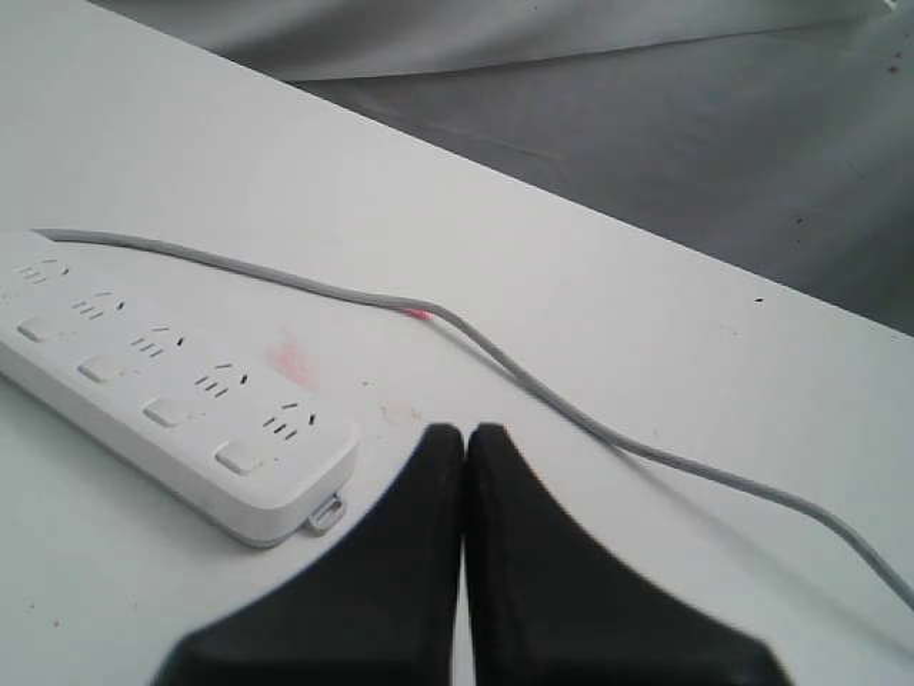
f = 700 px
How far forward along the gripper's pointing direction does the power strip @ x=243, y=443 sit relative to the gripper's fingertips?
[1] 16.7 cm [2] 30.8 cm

1

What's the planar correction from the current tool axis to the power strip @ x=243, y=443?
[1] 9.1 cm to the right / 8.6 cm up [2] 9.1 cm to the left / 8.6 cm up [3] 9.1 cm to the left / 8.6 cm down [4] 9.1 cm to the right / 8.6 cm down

3

